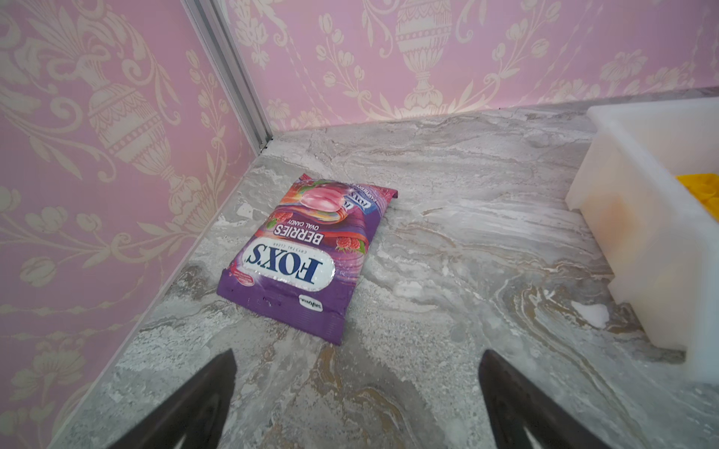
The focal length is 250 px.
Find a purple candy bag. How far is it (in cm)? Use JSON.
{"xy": [290, 276], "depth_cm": 21.8}
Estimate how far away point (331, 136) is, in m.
0.434
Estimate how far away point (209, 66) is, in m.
0.415
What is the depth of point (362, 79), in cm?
43.7
